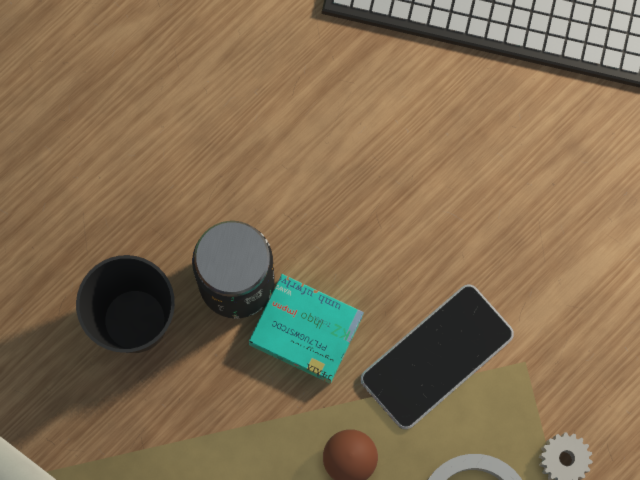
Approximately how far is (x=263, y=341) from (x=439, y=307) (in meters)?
0.17

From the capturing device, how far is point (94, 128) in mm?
1793

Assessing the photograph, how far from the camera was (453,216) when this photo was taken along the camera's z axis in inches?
70.09

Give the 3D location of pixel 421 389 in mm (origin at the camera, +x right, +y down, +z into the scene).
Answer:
(95, 139, 1738)

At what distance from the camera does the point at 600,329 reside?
69.33 inches

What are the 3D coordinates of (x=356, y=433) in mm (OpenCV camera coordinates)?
(33, 176, 1698)

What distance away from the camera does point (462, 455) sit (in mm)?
1711

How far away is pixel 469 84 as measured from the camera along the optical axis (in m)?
1.80

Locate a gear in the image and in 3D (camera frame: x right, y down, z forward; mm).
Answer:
(567,447), at (228, 191, 1716)

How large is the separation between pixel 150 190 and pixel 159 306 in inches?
4.46

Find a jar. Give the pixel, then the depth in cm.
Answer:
(234, 269), 163.7 cm

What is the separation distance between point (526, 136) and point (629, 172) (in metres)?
0.10

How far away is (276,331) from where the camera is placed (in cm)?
173.0

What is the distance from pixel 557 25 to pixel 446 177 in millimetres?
183

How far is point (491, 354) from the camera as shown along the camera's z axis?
174.5 centimetres

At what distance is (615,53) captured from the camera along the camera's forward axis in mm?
1795
